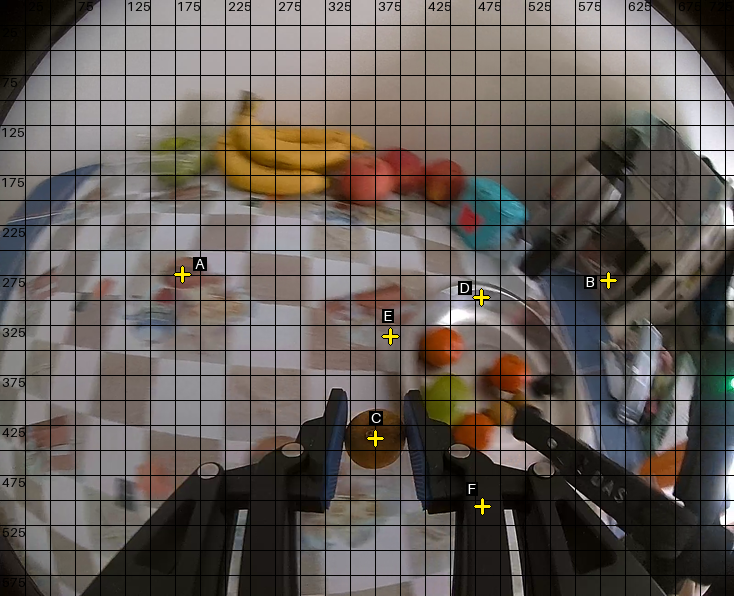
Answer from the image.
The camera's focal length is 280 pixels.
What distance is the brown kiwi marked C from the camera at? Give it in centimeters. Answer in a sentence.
The distance from the camera to the brown kiwi marked C is 10.4cm.
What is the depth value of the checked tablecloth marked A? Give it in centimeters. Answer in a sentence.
Along the camera's viewing axis, the checked tablecloth marked A is 23.3cm out.
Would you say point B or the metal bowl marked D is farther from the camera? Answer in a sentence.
In terms of distance to the camera, between point B and the metal bowl marked D the larger belongs to point B.
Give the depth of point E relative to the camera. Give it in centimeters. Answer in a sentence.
Point E is at a depth of 26.6cm.
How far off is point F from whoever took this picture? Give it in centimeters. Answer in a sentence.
Measured from the camera, point F is 5.2cm away.
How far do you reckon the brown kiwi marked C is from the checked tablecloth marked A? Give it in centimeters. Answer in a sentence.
The distance from the brown kiwi marked C to the checked tablecloth marked A is 24.8cm.
